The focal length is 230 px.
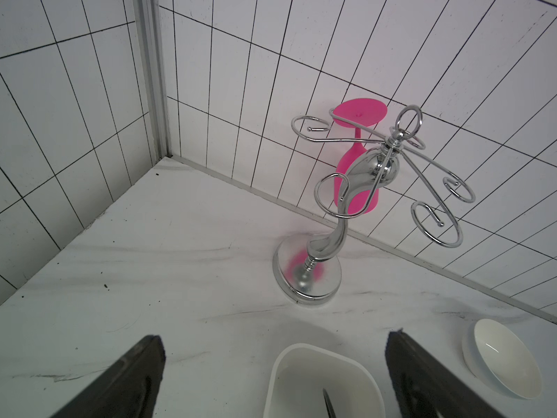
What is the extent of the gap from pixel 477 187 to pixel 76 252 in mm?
761

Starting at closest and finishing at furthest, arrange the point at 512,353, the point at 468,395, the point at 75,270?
the point at 468,395 → the point at 75,270 → the point at 512,353

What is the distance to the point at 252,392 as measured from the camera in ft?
1.134

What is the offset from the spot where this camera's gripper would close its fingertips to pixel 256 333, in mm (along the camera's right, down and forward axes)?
(-34, 149, 302)

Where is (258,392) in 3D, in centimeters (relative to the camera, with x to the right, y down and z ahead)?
(-3.1, 25.7, 34.8)

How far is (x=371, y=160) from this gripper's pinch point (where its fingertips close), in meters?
0.263

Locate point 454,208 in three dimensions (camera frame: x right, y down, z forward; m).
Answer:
(0.376, -0.002, 0.524)

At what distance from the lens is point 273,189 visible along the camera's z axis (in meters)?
0.617

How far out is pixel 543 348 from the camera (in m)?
0.543

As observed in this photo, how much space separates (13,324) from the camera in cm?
31.0

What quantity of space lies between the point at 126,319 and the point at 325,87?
1.644 ft

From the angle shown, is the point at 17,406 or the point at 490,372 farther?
the point at 490,372

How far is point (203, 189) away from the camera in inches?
22.19

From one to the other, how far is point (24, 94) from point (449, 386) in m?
0.481

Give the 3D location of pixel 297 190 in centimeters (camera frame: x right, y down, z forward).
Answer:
(4.8, -4.5, 59.8)

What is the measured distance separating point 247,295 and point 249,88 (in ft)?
1.254

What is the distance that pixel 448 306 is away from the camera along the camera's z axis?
1.790ft

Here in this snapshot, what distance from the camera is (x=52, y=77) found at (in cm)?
31.6

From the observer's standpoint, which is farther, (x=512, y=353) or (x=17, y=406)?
(x=512, y=353)

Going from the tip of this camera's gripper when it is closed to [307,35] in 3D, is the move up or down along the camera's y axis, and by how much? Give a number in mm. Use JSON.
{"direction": "up", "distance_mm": 323}

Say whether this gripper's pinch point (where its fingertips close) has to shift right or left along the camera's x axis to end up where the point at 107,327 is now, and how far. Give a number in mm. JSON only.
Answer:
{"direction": "left", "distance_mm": 255}

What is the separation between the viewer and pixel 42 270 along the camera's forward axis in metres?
0.360

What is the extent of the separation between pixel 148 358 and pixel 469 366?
587 millimetres

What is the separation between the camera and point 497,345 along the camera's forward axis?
476mm

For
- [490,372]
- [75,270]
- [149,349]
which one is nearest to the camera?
[149,349]

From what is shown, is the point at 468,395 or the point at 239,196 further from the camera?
the point at 239,196

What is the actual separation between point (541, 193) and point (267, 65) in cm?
55.5
